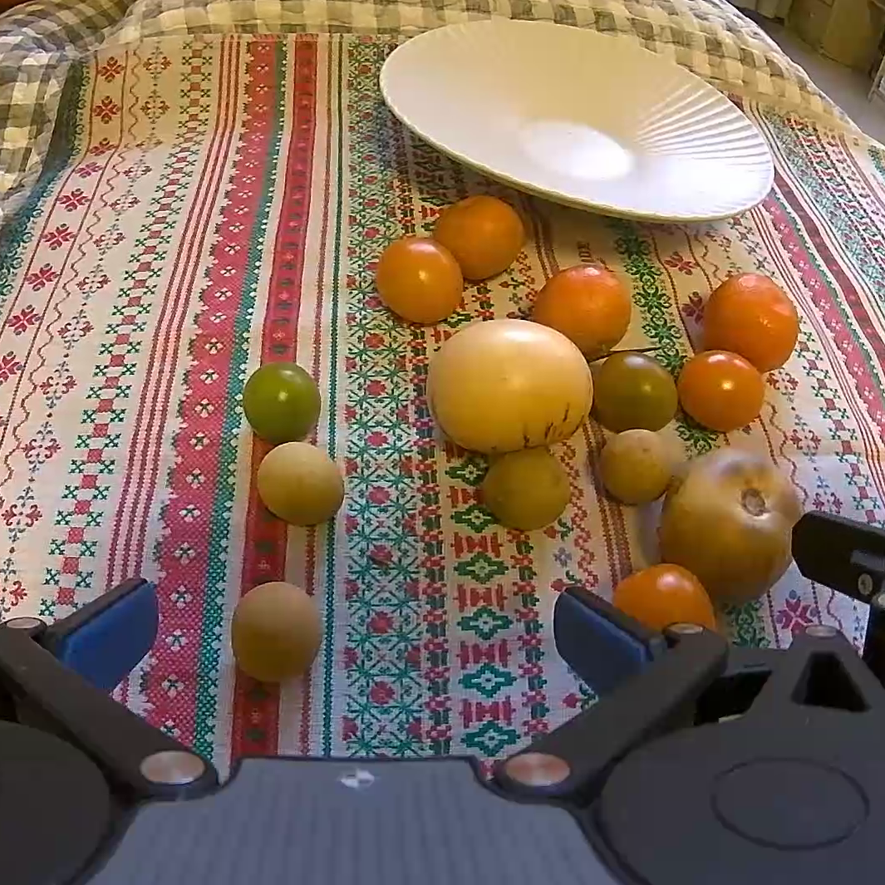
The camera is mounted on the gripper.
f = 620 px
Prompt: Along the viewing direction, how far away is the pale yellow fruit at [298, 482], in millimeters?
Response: Approximately 193 mm.

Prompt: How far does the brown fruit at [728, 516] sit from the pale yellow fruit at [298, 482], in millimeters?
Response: About 135 mm.

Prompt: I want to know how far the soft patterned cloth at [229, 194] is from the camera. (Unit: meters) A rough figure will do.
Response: 0.30 m from the camera.

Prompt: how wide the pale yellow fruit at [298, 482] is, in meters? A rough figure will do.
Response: Approximately 0.03 m.

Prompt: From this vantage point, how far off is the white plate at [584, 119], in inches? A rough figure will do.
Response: It's about 12 in away.

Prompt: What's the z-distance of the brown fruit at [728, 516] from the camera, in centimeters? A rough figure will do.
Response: Around 16 cm.

